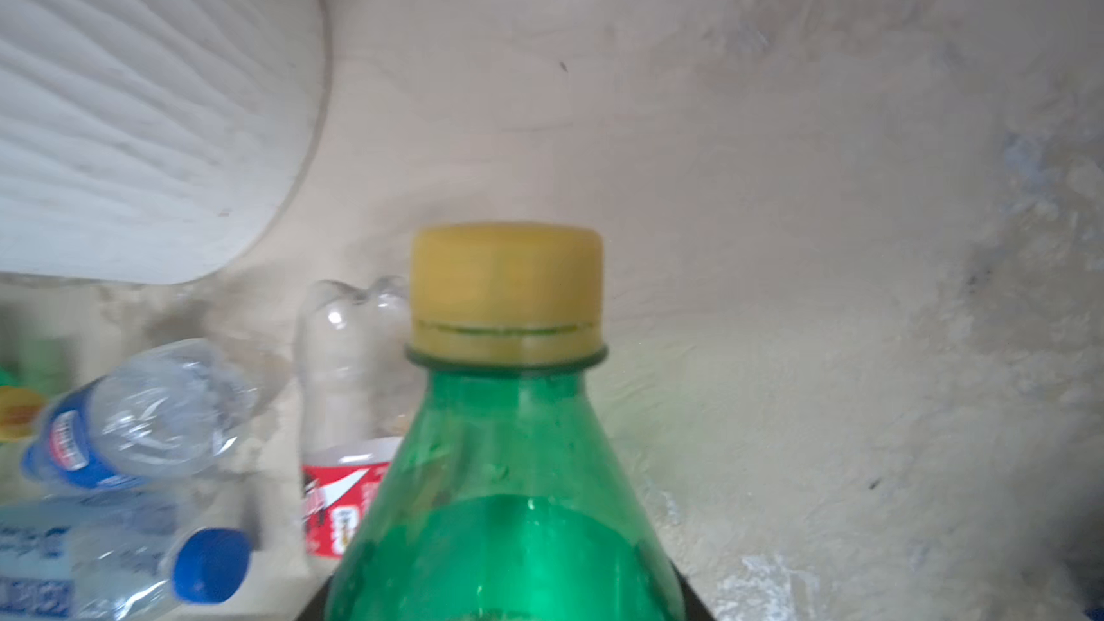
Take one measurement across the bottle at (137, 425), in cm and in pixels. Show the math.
Physical size ≈ 5.1 cm
Edge pixels: (114, 370), (160, 480)
Size in the image = √((160 - 114)² + (480 - 370)²) = 119 px
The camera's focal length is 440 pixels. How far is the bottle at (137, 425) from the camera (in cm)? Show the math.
Depth = focal length · physical size / size in the image = 440 · 5.1 / 119 = 18.9 cm
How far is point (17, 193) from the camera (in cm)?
15.3
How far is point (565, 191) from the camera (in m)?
0.203
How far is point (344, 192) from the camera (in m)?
0.237
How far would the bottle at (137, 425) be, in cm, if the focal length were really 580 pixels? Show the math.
Depth = focal length · physical size / size in the image = 580 · 5.1 / 119 = 24.9 cm
